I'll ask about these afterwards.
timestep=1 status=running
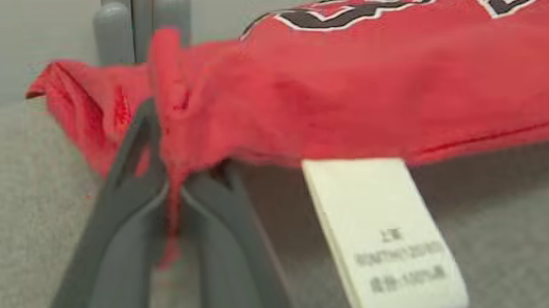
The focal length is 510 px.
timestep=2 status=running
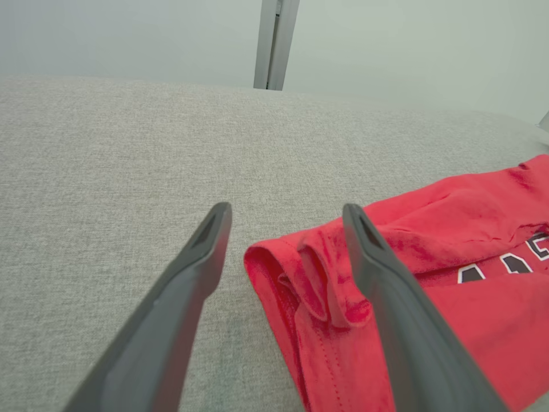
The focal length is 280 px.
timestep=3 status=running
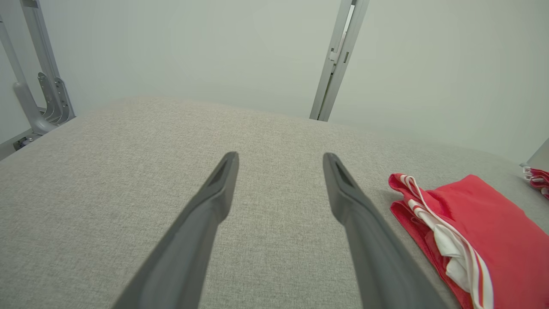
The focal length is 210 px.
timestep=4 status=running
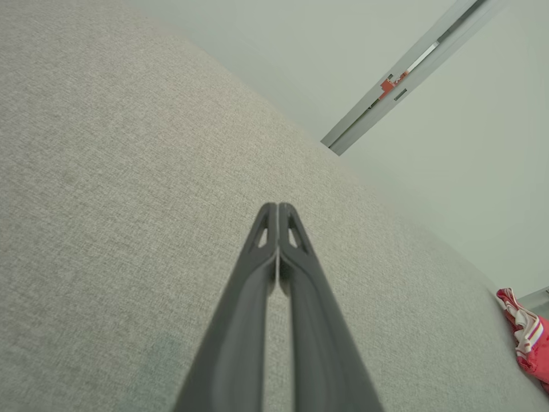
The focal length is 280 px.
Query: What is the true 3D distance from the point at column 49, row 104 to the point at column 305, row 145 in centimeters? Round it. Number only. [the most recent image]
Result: 30
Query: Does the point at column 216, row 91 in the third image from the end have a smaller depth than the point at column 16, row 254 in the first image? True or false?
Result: false
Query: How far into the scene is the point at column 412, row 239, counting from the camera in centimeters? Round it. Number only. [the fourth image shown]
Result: 44
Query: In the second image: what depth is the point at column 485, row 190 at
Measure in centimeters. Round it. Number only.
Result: 25
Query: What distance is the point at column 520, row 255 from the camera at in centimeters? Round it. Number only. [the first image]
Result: 19
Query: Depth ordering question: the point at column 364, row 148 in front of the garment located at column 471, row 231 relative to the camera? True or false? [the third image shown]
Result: false
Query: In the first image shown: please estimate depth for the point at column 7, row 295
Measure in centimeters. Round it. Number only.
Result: 14
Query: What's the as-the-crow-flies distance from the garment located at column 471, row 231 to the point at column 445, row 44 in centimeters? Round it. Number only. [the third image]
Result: 71
